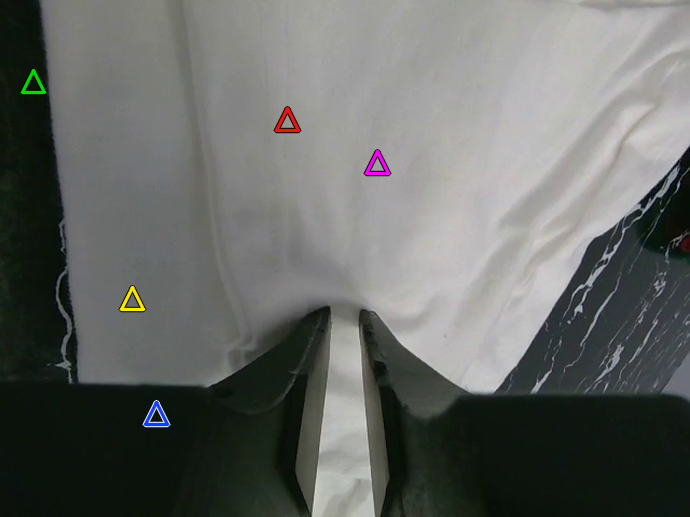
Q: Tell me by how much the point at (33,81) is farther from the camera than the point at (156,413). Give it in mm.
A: around 47 mm
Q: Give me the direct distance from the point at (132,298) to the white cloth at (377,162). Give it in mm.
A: around 79 mm
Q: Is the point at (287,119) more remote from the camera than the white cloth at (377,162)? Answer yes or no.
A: no
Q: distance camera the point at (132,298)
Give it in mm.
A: around 110 mm
